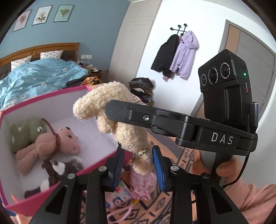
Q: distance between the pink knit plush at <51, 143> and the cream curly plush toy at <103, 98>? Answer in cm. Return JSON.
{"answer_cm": 17}

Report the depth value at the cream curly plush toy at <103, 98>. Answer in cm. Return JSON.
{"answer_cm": 10}

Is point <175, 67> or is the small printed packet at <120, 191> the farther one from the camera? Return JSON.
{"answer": "point <175, 67>"}

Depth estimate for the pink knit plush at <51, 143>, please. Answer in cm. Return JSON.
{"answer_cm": 15}

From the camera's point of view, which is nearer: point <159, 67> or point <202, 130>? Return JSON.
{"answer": "point <202, 130>"}

